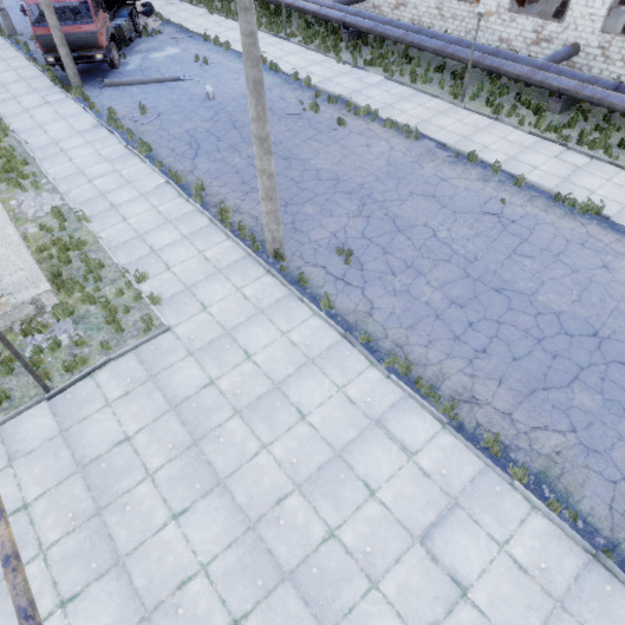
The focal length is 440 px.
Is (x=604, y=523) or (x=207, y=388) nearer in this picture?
(x=604, y=523)

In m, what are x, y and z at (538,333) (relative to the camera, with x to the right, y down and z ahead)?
(5.33, 0.46, 10.54)

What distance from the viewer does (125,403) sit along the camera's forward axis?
9.66 meters

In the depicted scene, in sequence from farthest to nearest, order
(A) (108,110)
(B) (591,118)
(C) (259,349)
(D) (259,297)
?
(A) (108,110)
(B) (591,118)
(D) (259,297)
(C) (259,349)

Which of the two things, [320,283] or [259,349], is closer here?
[259,349]

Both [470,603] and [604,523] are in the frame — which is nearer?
[470,603]

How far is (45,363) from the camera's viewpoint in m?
10.4

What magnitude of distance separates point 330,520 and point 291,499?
0.78 meters

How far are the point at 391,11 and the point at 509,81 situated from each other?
10.5 m

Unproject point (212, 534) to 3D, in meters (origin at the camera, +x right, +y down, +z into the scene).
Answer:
(-1.74, 3.84, 7.94)

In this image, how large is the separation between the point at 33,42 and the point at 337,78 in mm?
19452

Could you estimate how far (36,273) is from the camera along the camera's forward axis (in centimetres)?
1084

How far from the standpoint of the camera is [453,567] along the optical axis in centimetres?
745

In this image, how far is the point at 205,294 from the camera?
38.4 feet

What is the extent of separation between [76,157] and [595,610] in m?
19.5

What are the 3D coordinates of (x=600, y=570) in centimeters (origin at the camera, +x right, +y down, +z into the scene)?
(465, 414, 742)

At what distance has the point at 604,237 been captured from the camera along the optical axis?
12670 mm

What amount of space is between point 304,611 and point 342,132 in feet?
51.2

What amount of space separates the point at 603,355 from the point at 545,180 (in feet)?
23.4

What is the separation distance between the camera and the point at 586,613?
278 inches

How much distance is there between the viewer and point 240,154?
16.4 metres

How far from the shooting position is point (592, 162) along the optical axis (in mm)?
15250

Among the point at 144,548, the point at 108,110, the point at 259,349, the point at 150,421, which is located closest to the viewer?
the point at 144,548
